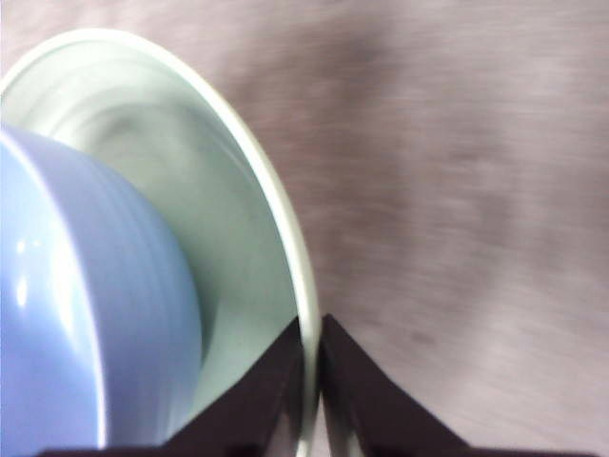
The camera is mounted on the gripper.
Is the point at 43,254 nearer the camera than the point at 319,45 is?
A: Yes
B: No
A

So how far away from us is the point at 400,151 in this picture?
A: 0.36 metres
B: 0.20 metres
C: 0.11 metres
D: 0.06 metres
B

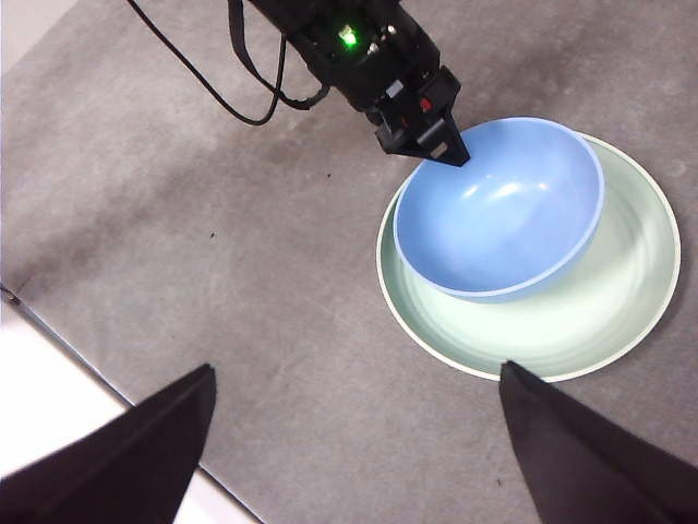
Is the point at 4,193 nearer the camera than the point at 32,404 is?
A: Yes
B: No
B

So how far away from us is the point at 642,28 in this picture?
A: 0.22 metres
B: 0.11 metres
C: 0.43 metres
C

